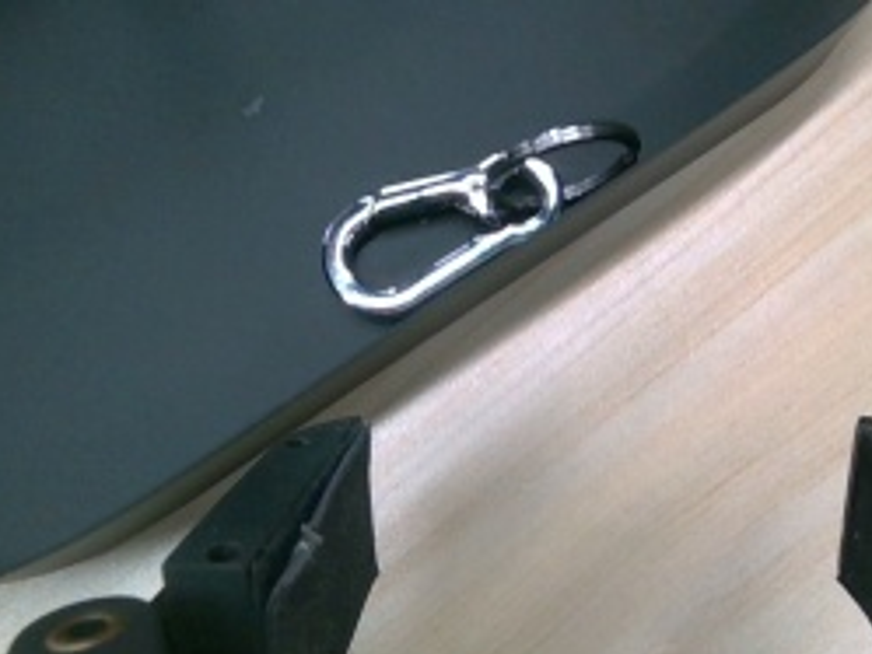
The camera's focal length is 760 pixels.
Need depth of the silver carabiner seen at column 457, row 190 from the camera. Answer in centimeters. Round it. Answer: About 15 centimeters
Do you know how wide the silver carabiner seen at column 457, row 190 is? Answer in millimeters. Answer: About 20 millimeters
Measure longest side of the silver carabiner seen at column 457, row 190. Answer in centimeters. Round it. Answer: About 5 centimeters
